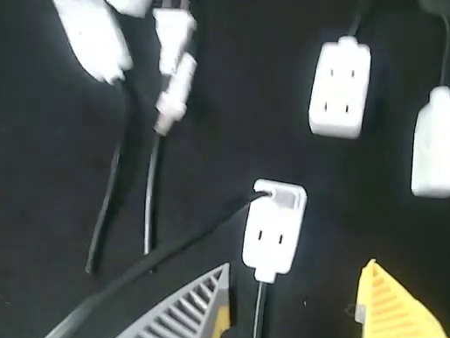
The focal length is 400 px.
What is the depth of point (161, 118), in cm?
24.4
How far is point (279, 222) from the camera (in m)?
0.227
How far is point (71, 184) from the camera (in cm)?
25.2
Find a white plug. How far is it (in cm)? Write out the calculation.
Pixel: (338, 96)
Opposite edges: (332, 135), (348, 37)
Size in pixels = √((348 − 332)² + (135 − 37)²) = 99 px
True size ≈ 5.2 cm
Depth = focal length × true size ÷ size in pixels = 400 × 5.2 ÷ 99 = 21.0 cm
